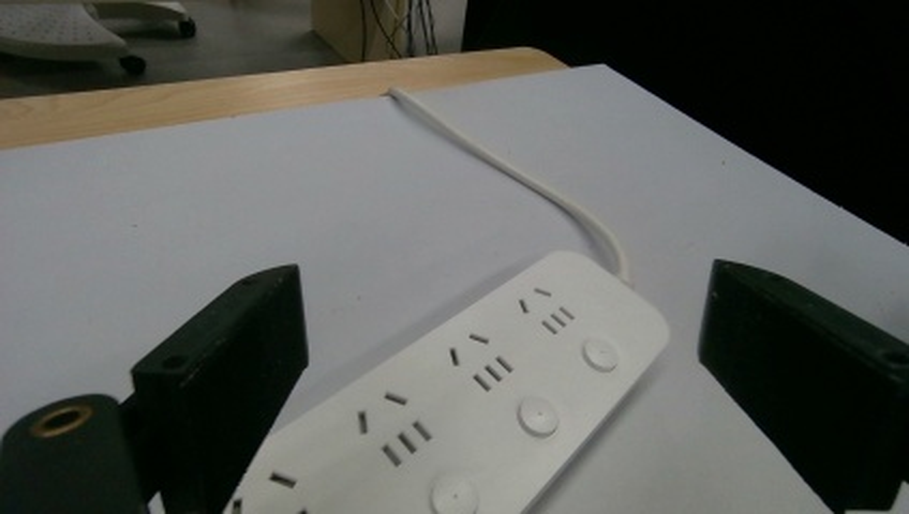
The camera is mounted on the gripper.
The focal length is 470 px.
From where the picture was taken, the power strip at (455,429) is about 0.155 m away.
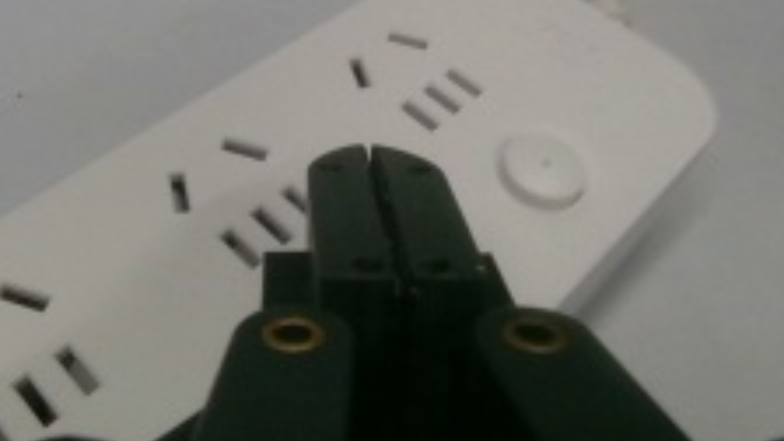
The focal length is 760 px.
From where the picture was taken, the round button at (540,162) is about 0.129 m away.
